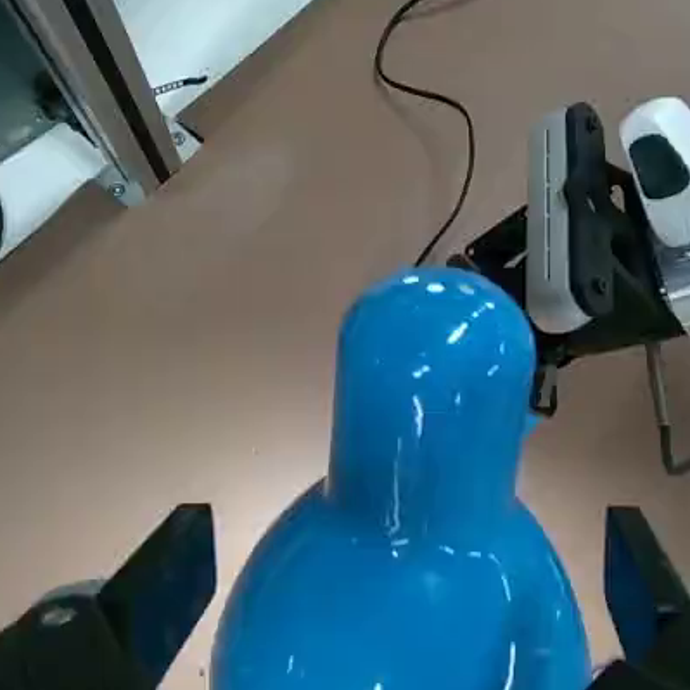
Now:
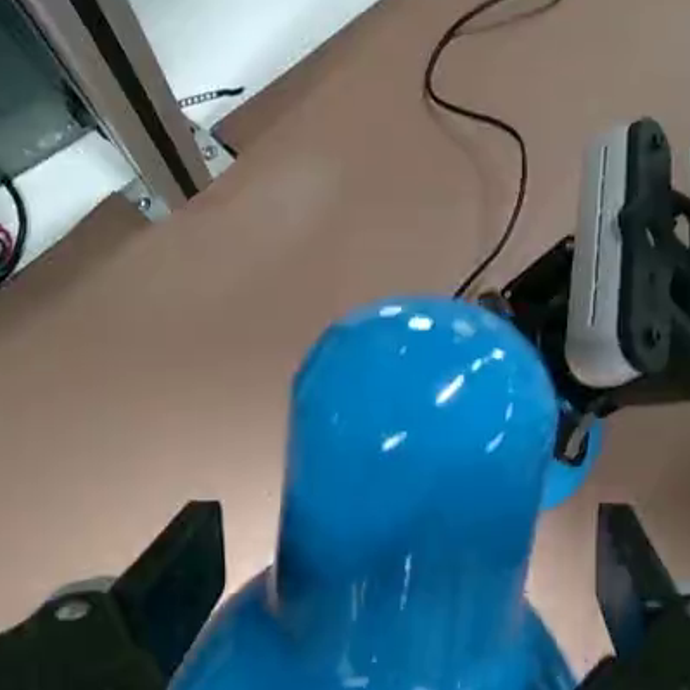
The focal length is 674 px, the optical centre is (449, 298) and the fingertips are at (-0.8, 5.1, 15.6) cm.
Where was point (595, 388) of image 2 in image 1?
[554, 334]
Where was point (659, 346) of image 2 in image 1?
[605, 294]
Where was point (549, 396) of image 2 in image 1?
[528, 335]
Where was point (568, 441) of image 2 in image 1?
[540, 392]
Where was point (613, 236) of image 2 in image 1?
[559, 204]
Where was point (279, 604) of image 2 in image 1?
[336, 498]
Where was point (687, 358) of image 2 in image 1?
[629, 305]
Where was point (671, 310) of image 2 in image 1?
[613, 265]
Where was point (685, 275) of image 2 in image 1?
[623, 235]
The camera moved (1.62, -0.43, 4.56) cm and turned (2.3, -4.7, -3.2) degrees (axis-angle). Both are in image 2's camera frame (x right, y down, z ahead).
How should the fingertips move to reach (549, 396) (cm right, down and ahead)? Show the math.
Same point in image 1: (528, 335)
Lens distortion: small
Corrected for the turn = (528, 335) rotated by (-2.3, 4.7, 3.2) degrees = (582, 369)
Shift in x = 582 - 549 = 33 px
Pixels from centre = 582 - 449 = 133 px
Depth = (focal length * move right - pixels from centre * move ahead) / shift = (674 * 1.62 - 133 * 4.56) / 33 = (1091.88 - 606.48) / 33 = 485.4 / 33 = 14.7 cm
Right of the camera = (x - centre x) * depth / focal length = (549 - 449) * 14.7 / 674 = 2.2 cm
Down from the camera = (y - centre y) * depth / focal length = (396 - 298) * 14.7 / 674 = 2.1 cm
From the fingertips = (right, down, depth) - fingertips = (2.2, 2.1, 14.7) - (-0.8, 5.1, 15.6) = (3.0, -3.0, -0.9) cm
Is that point where the fingertips would close? no
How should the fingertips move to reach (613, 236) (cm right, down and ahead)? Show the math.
Same point in image 1: (559, 204)
Lens distortion: small, but the shift is too small to rely on once the turn is undone
Depth by eye ~ 27.3 cm
Right of the camera = (x - centre x) * depth / focal length = (613 - 449) * 27.3 / 674 = 6.6 cm
Down from the camera = (y - centre y) * depth / focal length = (236 - 298) * 27.3 / 674 = -2.5 cm
From the fingertips = (right, down, depth) - fingertips = (6.6, -2.5, 27.3) - (-0.8, 5.1, 15.6) = (7.4, -7.6, 11.7) cm
Is that point where the fingertips would close? no
